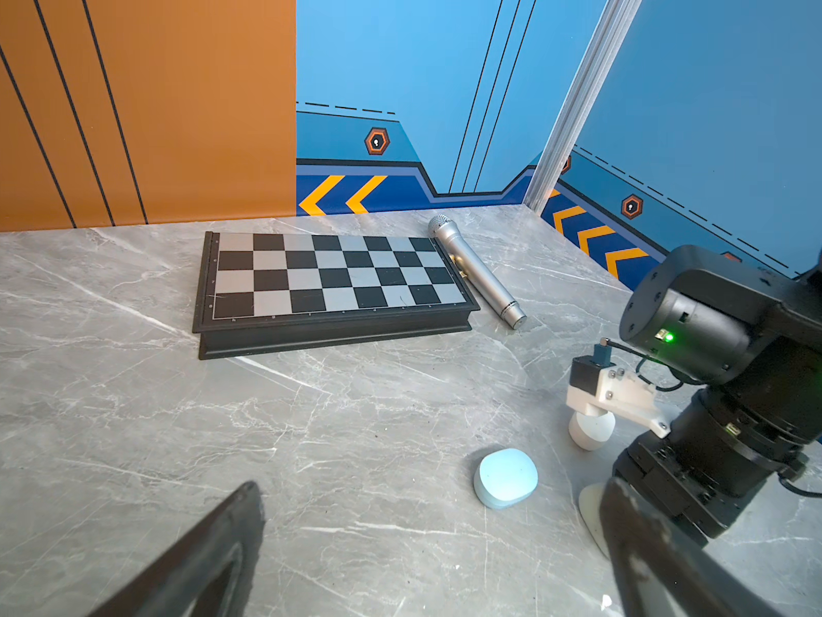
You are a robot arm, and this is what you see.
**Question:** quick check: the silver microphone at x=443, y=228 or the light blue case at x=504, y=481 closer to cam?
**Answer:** light blue case

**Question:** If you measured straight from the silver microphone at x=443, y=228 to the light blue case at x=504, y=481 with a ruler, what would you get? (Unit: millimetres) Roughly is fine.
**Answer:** 381

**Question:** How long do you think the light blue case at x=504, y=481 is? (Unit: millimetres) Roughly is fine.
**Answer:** 61

